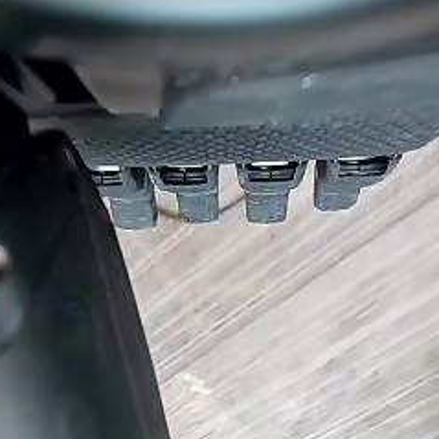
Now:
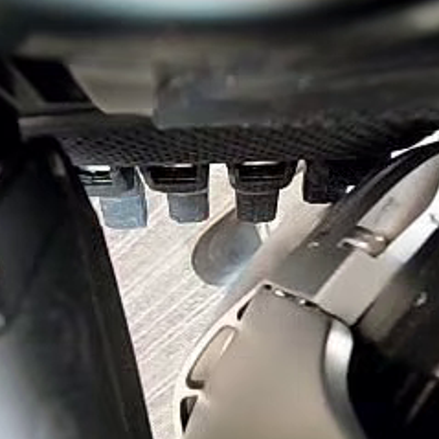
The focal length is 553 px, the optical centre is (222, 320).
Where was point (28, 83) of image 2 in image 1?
on the gripper
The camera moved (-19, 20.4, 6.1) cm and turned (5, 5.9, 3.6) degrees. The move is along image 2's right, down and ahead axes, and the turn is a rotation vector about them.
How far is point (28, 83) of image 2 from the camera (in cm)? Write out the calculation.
Match in image 1: it moves with the camera, so can't triangulate
Estimated depth ≈ 5.9 cm
